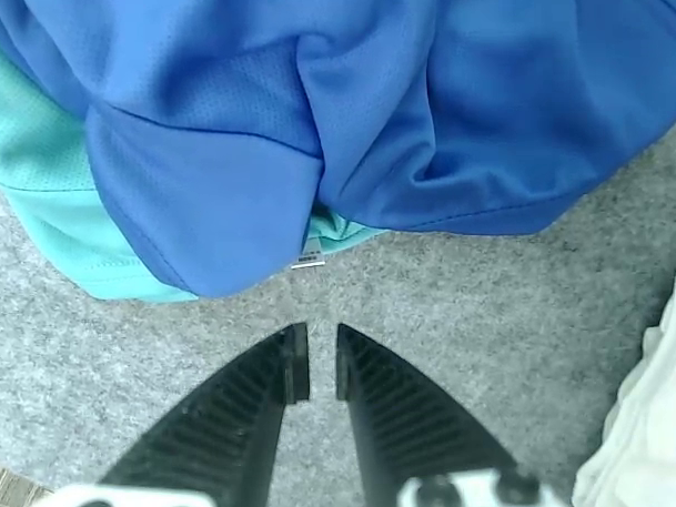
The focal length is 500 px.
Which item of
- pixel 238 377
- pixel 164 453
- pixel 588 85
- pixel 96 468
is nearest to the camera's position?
pixel 164 453

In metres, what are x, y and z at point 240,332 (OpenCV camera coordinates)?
(-0.044, 0.036, 0.227)

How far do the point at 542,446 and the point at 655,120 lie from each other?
0.519 feet

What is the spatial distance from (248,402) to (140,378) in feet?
0.51

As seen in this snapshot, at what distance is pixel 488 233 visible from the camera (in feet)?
0.66

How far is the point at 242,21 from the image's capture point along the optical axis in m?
0.12

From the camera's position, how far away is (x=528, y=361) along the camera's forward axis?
23.2 cm

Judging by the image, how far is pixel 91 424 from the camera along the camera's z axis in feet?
0.79

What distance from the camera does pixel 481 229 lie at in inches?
7.75

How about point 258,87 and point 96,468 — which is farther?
point 96,468

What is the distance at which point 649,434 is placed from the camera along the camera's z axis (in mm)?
219

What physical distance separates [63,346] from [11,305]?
0.093ft

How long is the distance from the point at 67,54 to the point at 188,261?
0.07 meters

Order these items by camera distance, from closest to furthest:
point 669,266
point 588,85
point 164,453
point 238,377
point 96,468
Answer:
point 164,453 < point 238,377 < point 588,85 < point 669,266 < point 96,468

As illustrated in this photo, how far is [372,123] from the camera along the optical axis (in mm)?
144

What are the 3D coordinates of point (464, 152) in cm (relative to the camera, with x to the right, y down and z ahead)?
(4.6, -3.7, 18.2)

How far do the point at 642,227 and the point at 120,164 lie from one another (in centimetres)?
20.4

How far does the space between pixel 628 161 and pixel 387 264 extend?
0.10 m

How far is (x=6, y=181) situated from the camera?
0.15 m

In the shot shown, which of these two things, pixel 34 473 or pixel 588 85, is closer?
pixel 588 85

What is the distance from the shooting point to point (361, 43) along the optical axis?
0.13 m

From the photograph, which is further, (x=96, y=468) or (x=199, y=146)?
(x=96, y=468)

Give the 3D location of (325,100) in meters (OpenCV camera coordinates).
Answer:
(-0.003, -0.043, 0.140)
